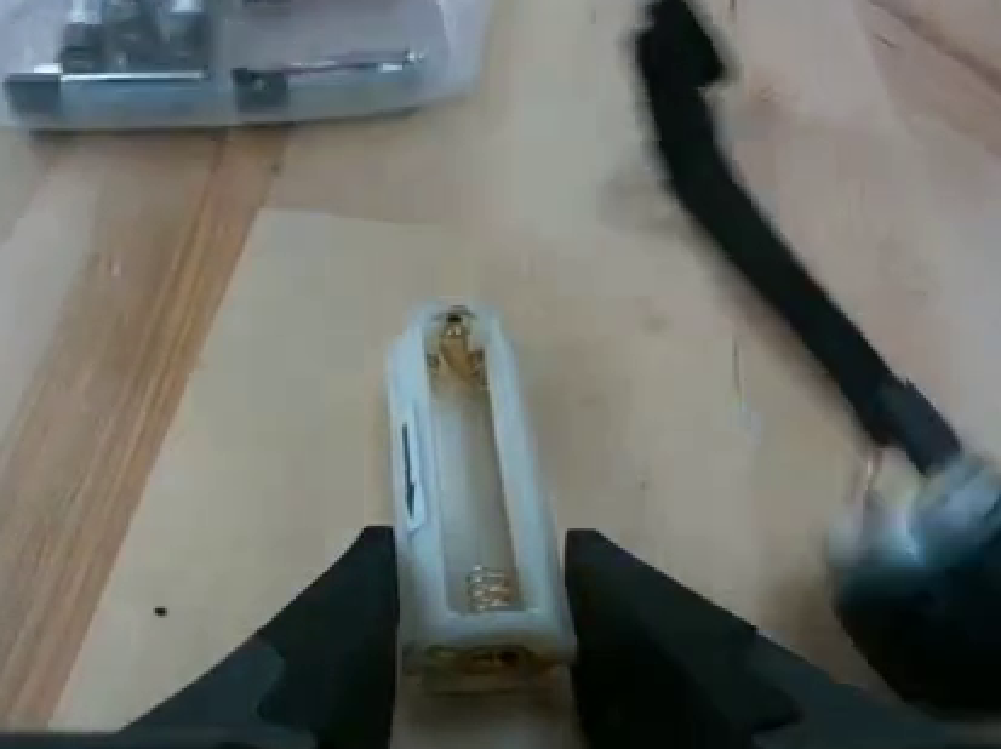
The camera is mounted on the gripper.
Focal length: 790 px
1. will need to grip the white battery holder, how wide is it
Round it.
2 cm.
